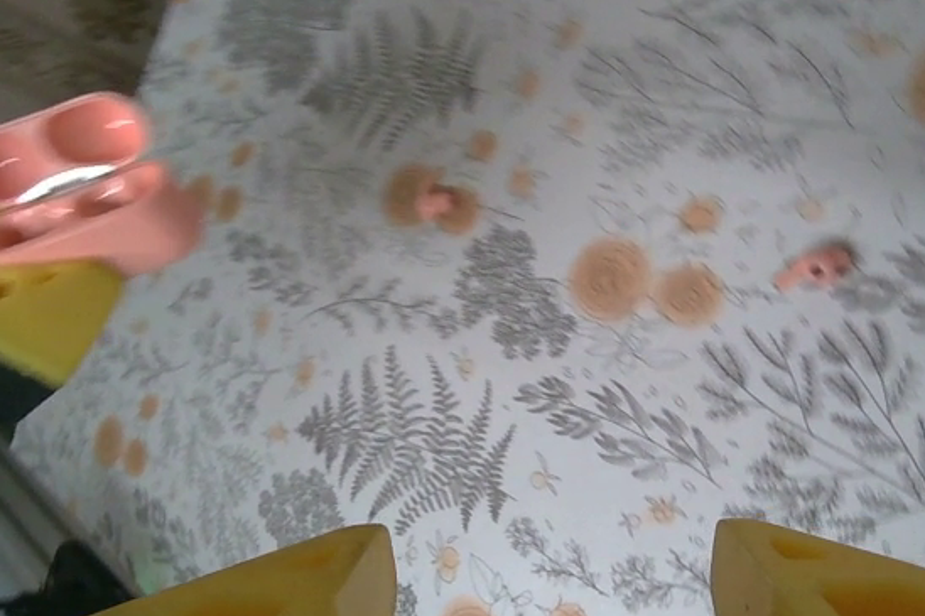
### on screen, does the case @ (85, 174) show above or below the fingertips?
above

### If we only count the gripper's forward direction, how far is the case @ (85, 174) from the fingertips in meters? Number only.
0.127

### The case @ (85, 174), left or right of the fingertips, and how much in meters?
left by 0.140

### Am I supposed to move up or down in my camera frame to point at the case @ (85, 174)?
up

